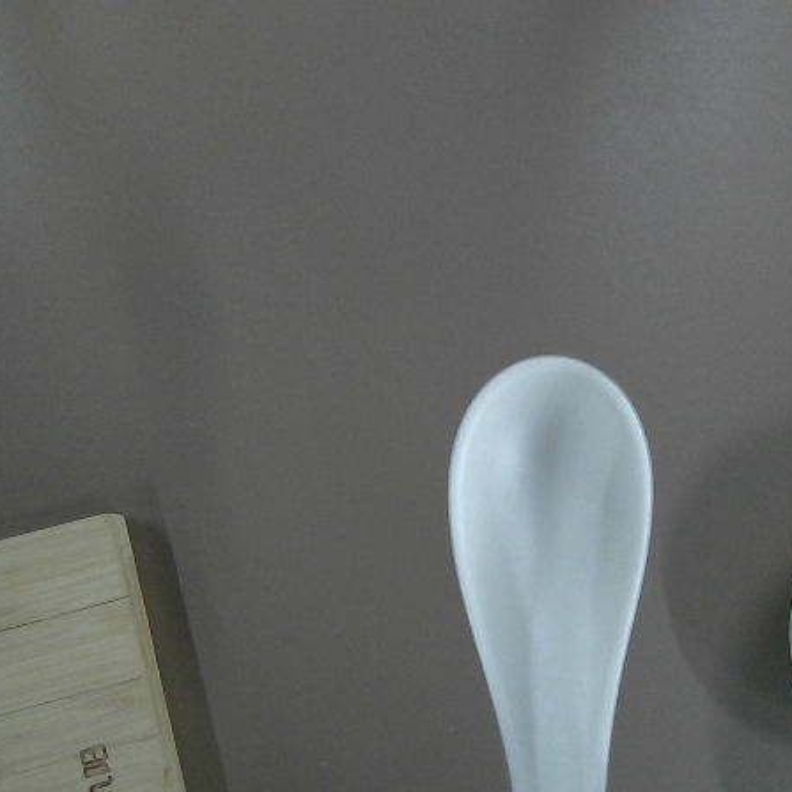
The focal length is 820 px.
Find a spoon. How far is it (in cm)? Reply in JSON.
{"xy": [550, 461], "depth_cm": 21.8}
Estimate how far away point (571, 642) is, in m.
0.185
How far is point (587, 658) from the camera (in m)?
0.183
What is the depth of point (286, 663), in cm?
32.9
